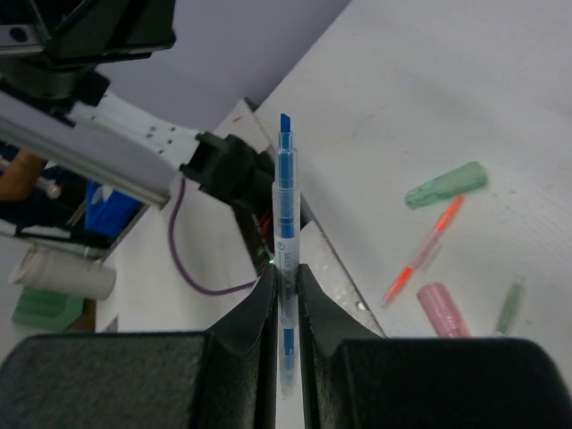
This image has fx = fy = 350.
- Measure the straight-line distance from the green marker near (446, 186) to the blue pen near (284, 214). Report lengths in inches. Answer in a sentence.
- The real-world distance between the green marker near (446, 186) and the blue pen near (284, 214) is approximately 11.7in.
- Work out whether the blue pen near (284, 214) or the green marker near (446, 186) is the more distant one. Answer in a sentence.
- Of the blue pen near (284, 214) and the green marker near (446, 186), the camera is farther from the green marker.
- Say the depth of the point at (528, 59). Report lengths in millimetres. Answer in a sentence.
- Relative to the camera, the point at (528, 59) sits at a depth of 376mm.
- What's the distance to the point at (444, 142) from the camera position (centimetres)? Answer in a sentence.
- From where the picture was taken, the point at (444, 142) is about 40.6cm away.
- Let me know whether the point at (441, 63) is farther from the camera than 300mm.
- Yes.
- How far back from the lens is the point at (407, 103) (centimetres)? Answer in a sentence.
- From the lens, the point at (407, 103) is about 46.4cm away.
